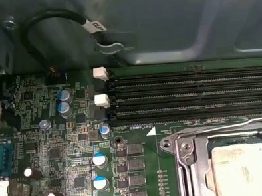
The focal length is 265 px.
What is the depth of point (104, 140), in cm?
18.0
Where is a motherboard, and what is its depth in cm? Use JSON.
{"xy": [64, 155], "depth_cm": 17.6}
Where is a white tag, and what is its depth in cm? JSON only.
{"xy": [98, 26], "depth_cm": 15.9}
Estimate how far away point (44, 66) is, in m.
0.17
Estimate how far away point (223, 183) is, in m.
0.17
